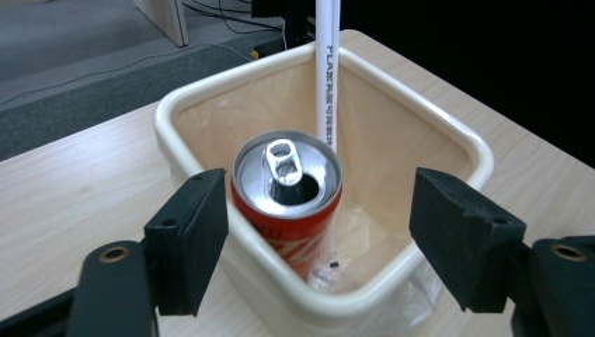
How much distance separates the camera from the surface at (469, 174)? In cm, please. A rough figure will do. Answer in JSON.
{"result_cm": 18}
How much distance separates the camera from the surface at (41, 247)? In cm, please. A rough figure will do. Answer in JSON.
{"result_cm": 27}
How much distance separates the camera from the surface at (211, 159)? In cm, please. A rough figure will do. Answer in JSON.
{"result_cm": 22}
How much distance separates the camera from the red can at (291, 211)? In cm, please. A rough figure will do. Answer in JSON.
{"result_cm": 14}
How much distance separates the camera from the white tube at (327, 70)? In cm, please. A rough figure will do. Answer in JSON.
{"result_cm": 21}
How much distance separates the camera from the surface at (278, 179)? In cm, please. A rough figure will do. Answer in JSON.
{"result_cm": 15}
